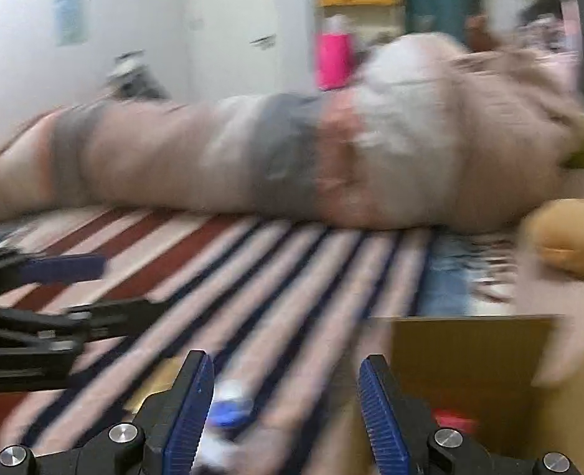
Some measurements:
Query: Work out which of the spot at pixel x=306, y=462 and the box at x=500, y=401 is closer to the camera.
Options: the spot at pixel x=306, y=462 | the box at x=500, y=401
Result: the box at x=500, y=401
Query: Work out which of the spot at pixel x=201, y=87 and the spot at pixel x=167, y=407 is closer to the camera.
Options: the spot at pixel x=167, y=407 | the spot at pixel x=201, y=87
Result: the spot at pixel x=167, y=407
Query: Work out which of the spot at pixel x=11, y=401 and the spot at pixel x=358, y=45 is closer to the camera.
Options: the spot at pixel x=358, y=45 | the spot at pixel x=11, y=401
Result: the spot at pixel x=11, y=401
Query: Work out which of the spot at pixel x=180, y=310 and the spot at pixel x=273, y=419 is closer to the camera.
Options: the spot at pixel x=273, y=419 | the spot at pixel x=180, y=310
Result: the spot at pixel x=273, y=419
